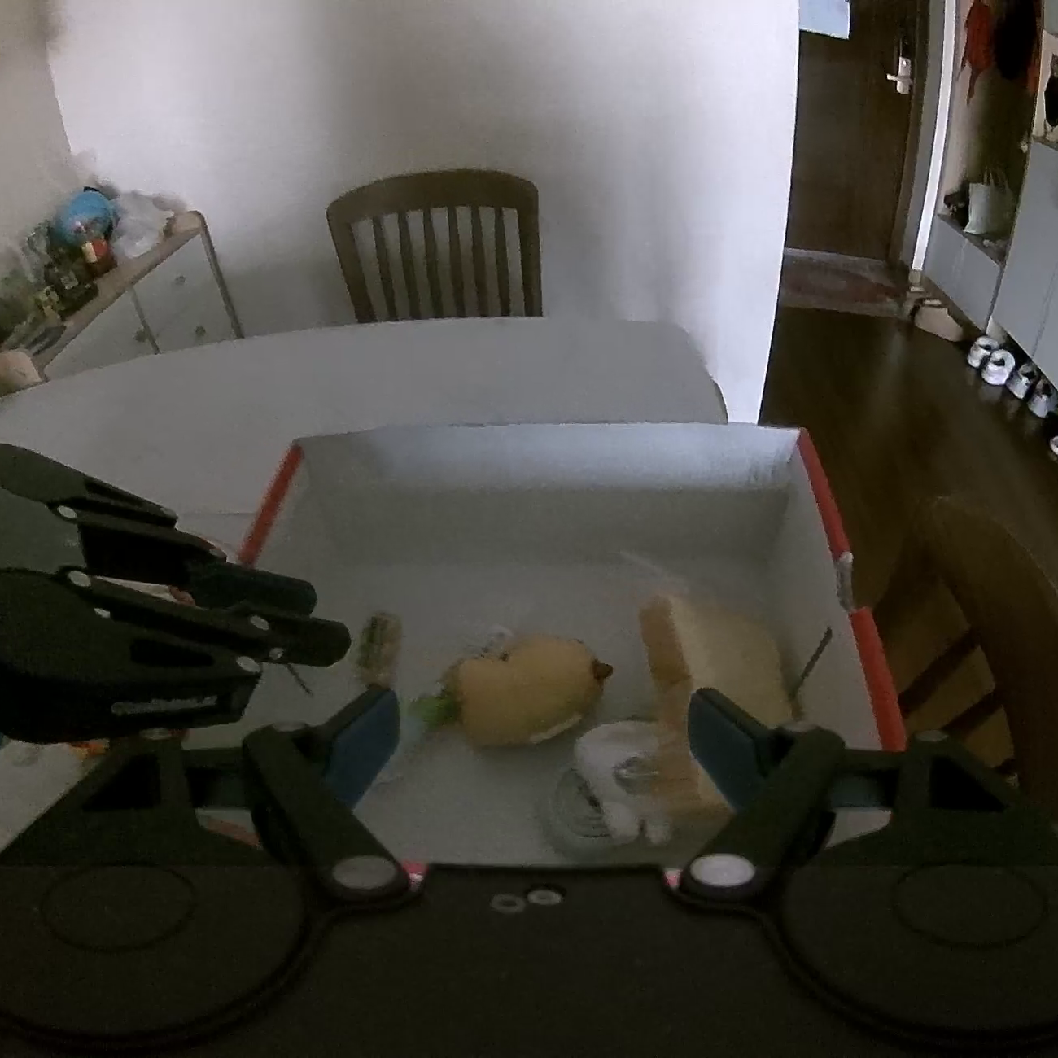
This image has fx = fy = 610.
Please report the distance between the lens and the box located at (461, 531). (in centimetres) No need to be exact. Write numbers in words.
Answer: thirty-six centimetres
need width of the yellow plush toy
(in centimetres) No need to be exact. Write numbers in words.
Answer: five centimetres
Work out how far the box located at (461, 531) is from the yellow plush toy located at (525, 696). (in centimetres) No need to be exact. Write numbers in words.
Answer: twelve centimetres
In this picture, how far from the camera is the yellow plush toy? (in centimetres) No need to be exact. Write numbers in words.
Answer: twenty-eight centimetres
